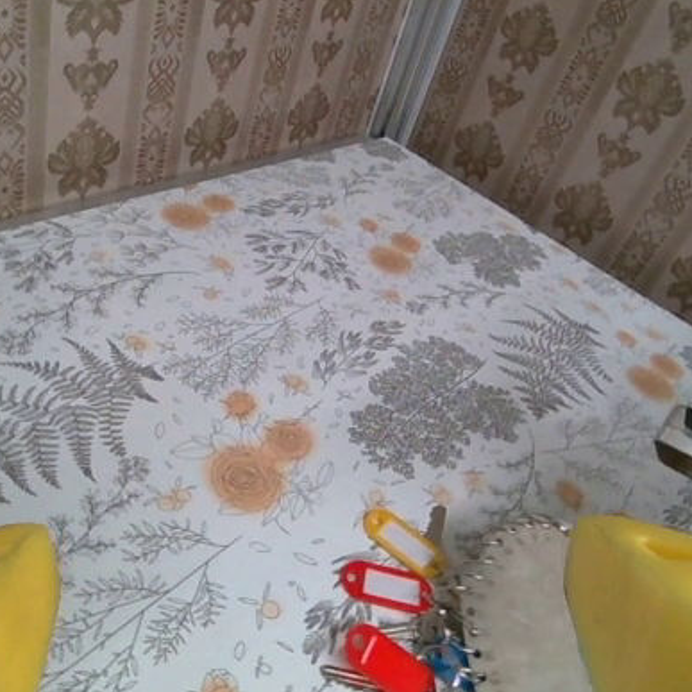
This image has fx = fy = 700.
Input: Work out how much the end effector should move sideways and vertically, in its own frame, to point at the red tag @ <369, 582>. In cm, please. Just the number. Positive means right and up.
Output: 3.5, -22.1
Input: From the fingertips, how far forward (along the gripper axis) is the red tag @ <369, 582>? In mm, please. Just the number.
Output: 192
